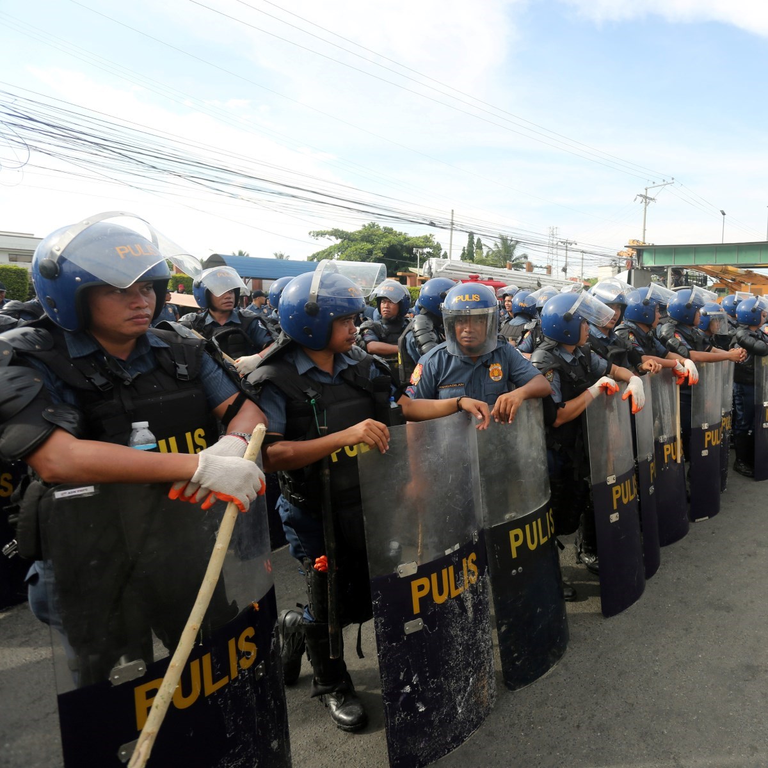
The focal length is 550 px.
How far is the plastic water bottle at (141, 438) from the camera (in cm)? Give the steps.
Edge pixels: (144, 421), (144, 451)
Actual size ≈ 8.8 cm
Size in pixels = 451 − 421 = 30 px
Distance = focal length × actual size / size in pixels = 550 × 8.8 / 30 = 161.3 cm
